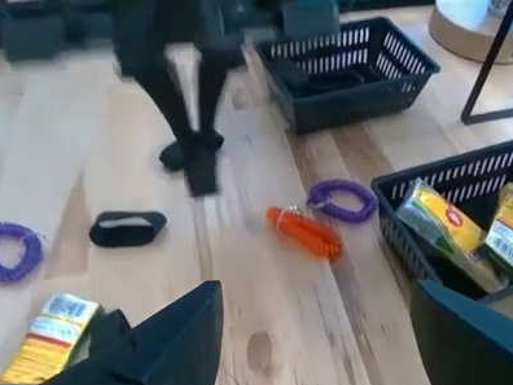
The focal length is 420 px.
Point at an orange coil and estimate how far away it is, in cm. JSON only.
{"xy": [316, 236], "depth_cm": 33.5}
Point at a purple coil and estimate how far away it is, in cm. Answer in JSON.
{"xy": [8, 275], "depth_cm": 30.6}
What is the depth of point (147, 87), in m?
0.241
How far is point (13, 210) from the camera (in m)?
0.351
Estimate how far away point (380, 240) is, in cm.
34.0
